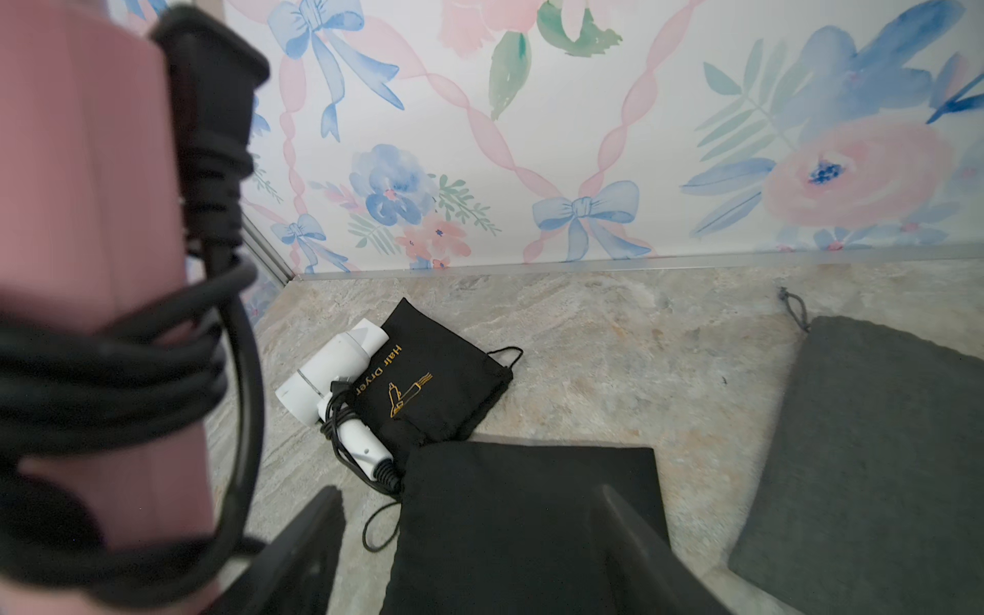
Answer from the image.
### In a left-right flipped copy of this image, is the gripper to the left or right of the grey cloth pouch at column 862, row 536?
Right

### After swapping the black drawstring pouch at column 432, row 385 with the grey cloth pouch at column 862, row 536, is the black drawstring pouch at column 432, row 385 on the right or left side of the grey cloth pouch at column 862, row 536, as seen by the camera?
Right

